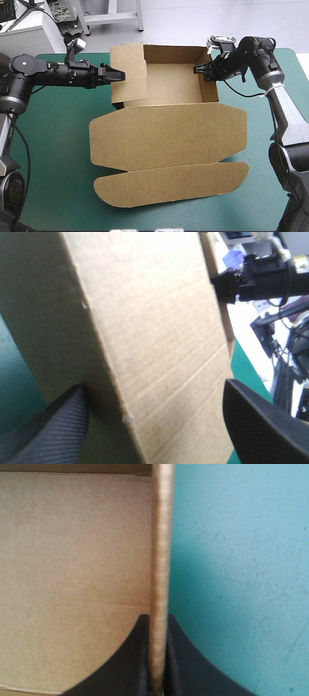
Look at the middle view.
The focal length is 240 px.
Seen from the camera, the board at pixel x=145, y=329 lies at a depth of 130mm.
In my own camera frame, to point at the board at pixel x=145, y=329 I have to go up.
The lateral offset of the board at pixel x=145, y=329 from the gripper fingertips is 6mm to the left.
